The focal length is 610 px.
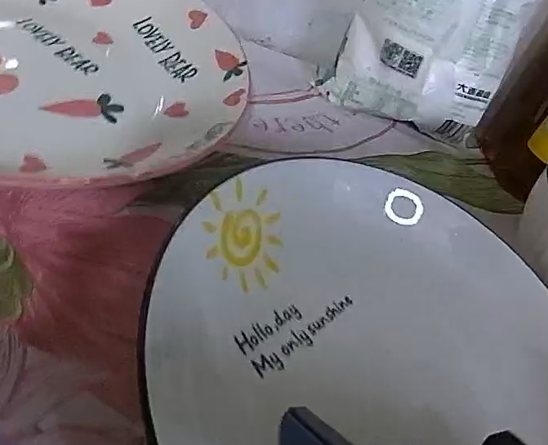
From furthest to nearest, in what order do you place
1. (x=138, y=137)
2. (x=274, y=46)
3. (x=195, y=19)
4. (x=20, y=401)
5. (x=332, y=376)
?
(x=274, y=46), (x=195, y=19), (x=138, y=137), (x=332, y=376), (x=20, y=401)

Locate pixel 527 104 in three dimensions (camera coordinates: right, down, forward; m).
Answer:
(0.165, -0.076, 0.364)

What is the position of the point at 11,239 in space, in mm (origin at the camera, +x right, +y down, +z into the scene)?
(-91, 5, 200)

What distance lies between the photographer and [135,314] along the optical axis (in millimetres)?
197

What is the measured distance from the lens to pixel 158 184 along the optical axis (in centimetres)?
24.3

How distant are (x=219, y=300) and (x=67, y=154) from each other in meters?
0.08

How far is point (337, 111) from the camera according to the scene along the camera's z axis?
13.27 inches

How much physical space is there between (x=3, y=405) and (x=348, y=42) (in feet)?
0.86

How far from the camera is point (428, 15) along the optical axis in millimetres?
304

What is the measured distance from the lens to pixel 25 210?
0.21 m

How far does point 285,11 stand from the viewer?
13.90 inches

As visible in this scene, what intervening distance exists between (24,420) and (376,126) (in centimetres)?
25.3

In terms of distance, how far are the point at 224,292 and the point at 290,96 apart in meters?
0.16

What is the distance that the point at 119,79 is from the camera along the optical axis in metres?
0.27

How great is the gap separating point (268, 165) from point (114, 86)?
84 millimetres

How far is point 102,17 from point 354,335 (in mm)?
196

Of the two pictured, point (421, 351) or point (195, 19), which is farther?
point (195, 19)

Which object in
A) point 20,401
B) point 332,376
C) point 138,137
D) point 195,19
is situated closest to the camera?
point 20,401

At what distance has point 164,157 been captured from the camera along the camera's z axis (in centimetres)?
22.8

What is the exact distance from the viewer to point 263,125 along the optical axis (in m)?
0.30

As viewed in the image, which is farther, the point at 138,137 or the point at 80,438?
the point at 138,137

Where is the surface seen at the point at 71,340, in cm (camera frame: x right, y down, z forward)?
(-6.3, 3.7, 18.1)

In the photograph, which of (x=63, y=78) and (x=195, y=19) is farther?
(x=195, y=19)
